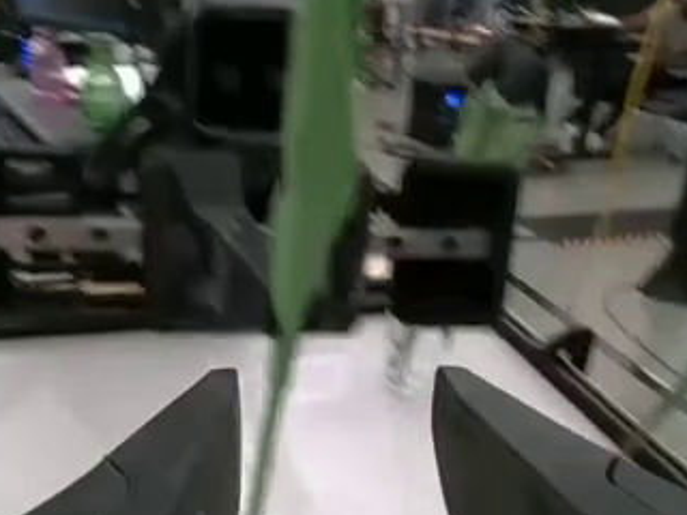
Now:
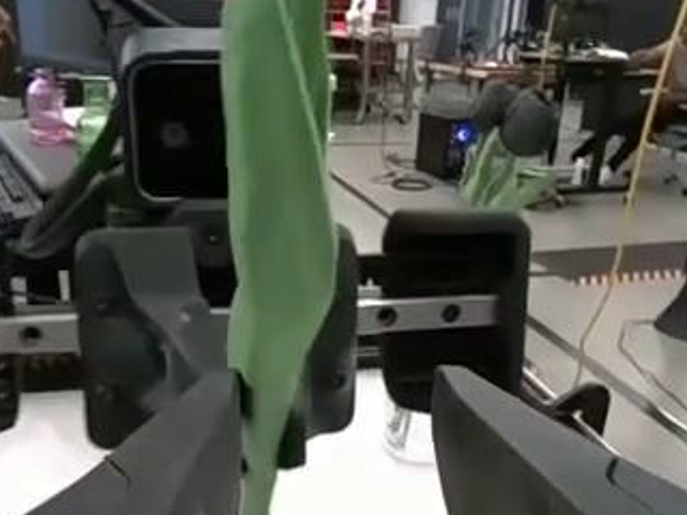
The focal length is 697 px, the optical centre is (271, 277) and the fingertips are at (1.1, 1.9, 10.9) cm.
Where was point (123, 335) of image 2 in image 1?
[180, 241]
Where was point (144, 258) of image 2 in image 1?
[201, 176]
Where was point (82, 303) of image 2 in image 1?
[146, 211]
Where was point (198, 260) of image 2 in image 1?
[244, 184]
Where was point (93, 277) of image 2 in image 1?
[156, 189]
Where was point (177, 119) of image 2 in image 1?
[230, 63]
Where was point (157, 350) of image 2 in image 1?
[206, 257]
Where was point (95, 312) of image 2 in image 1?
[157, 219]
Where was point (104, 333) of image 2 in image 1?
[163, 238]
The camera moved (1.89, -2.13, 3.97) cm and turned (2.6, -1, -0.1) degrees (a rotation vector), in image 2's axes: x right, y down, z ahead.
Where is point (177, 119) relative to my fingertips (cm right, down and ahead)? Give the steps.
Match in image 1: (230, 63)
Lens distortion: small
With the camera's turn undone = (230, 63) rotated by (-2.6, 1, 0.1) degrees = (243, 97)
Disparity in x = 243 - 177 = 66 px
Pixels from centre = 243 - 271 = -28 px
Depth = (focal length × move right - pixels from centre × move ahead) / disparity = (697 × 1.89 - (-28) × 3.97) / 66 = (1317.33 - (-111.16)) / 66 = 1428.49 / 66 = 21.6 cm
Right of the camera = (x - centre x) × depth / focal length = (177 - 271) × 21.6 / 697 = -2.9 cm
Down from the camera = (y - centre y) × depth / focal length = (119 - 277) × 21.6 / 697 = -4.9 cm
From the fingertips = (right, down, depth) - fingertips = (-2.9, -4.9, 21.6) - (1.1, 1.9, 10.9) = (-4.0, -6.8, 10.7) cm
Between the fingers? no
